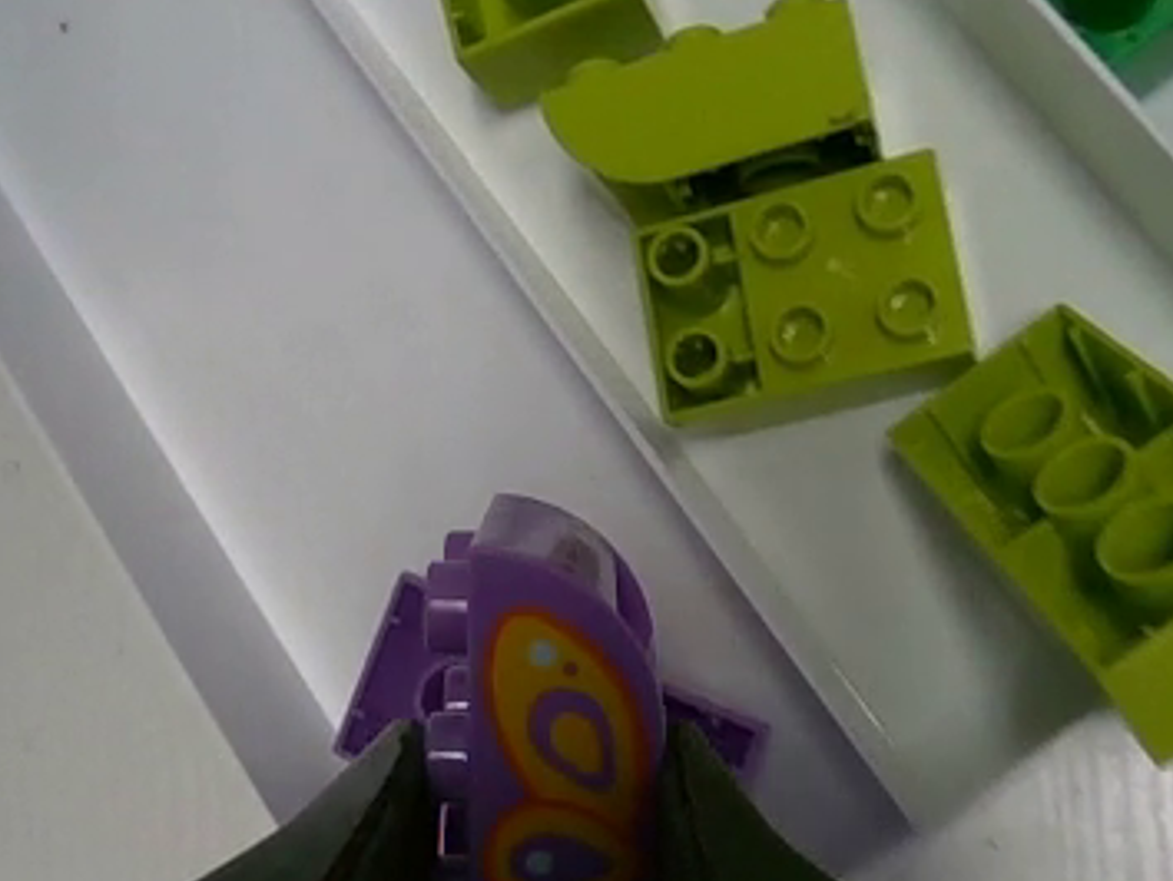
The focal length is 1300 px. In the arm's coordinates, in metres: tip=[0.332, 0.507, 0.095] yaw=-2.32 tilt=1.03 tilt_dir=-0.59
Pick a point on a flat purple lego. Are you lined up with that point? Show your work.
Flat purple lego: pixel (379, 697)
Going straight down, the gripper lands at: (549, 750)
Error right in the picture: about -0.044 m
Error up in the picture: about 0.009 m
Picture right, in the arm's axes = (cos(yaw), sin(yaw)) = (cos(-2.32), sin(-2.32)) = (-0.681, -0.732)
Picture up, in the arm's axes = (-sin(yaw), cos(yaw)) = (0.732, -0.681)
Move = error right * picture right + error up * picture up = -0.044 * (-0.681, -0.732) + 0.009 * (0.732, -0.681) = (0.037, 0.026) m
Goal = tip + move = (0.332, 0.507) + (0.037, 0.026) = (0.369, 0.533) m
Distance to move = sqrt(0.037^2 + 0.026^2) = 0.045 m
Lined up (within 0.02 m)? 0.045 >= 0.02, so no
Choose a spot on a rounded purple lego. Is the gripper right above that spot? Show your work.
Rounded purple lego: pixel (558, 852)
Going straight down, the gripper lands at: (549, 750)
Error right in the picture: about 0.008 m
Error up in the picture: about -0.010 m
Picture right, in the arm's axes = (cos(yaw), sin(yaw)) = (cos(-2.32), sin(-2.32)) = (-0.681, -0.732)
Picture up, in the arm's axes = (-sin(yaw), cos(yaw)) = (0.732, -0.681)
Move = error right * picture right + error up * picture up = 0.008 * (-0.681, -0.732) + (-0.010) * (0.732, -0.681) = (-0.013, 0.001) m
Goal = tip + move = (0.332, 0.507) + (-0.013, 0.001) = (0.319, 0.508) m
Distance to move = sqrt((-0.013)^2 + 0.001^2) = 0.013 m
Lined up (within 0.02 m)? 0.013 < 0.02, so yes
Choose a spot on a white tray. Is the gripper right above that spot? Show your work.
White tray: pixel (38, 190)
Going straight down, the gripper lands at: (549, 750)
Error right in the picture: about -0.130 m
Error up in the picture: about 0.113 m
Picture right, in the arm's axes = (cos(yaw), sin(yaw)) = (cos(-2.32), sin(-2.32)) = (-0.681, -0.732)
Picture up, in the arm's axes = (-sin(yaw), cos(yaw)) = (0.732, -0.681)
Move = error right * picture right + error up * picture up = -0.130 * (-0.681, -0.732) + 0.113 * (0.732, -0.681) = (0.171, 0.018) m
Goal = tip + move = (0.332, 0.507) + (0.171, 0.018) = (0.503, 0.525) m
Distance to move = sqrt(0.171^2 + 0.018^2) = 0.172 m
Lined up (within 0.02 m)? 0.172 >= 0.02, so no
